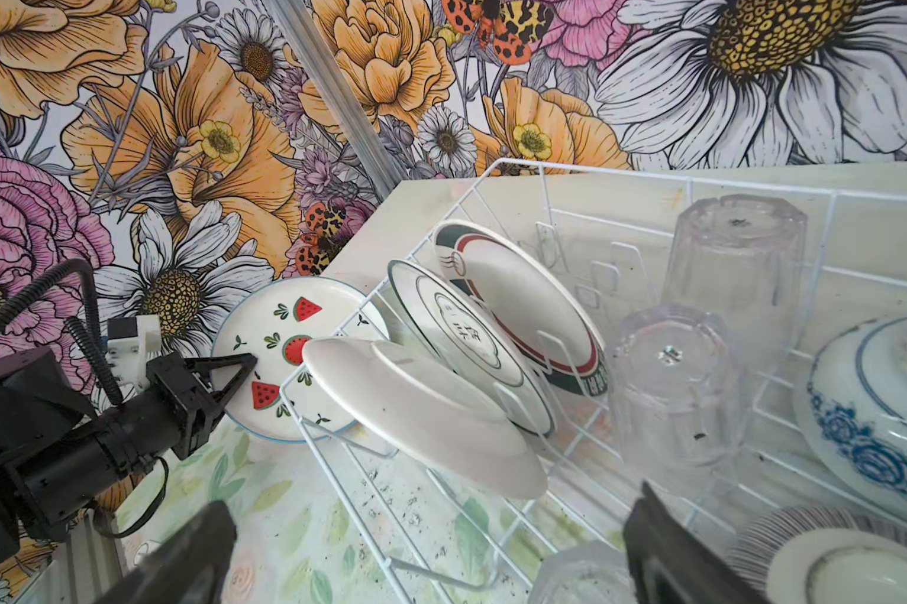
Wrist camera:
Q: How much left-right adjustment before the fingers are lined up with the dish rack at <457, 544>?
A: For the dish rack at <457, 544>: 27 mm right.
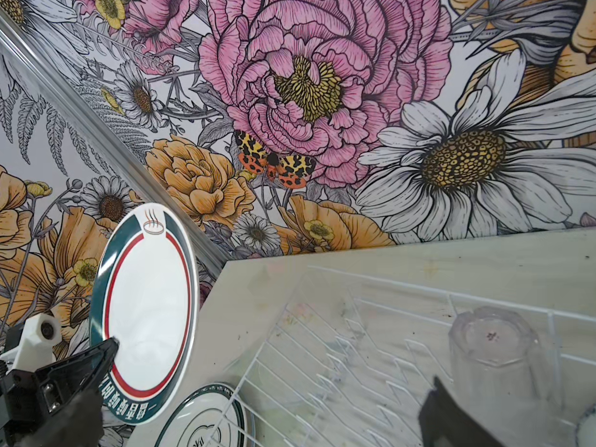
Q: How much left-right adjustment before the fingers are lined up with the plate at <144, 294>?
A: For the plate at <144, 294>: 107 mm left.
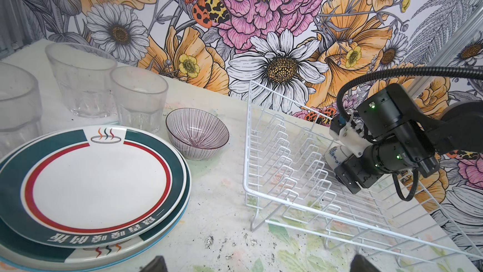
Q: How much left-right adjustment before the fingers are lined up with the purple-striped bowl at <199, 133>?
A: For the purple-striped bowl at <199, 133>: 123 mm left.
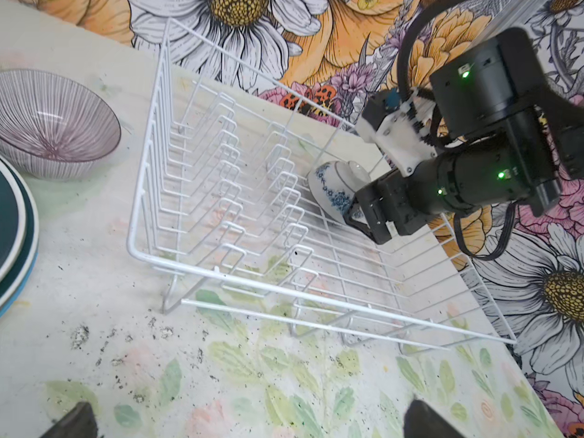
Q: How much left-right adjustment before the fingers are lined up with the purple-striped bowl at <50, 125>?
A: For the purple-striped bowl at <50, 125>: 203 mm left.
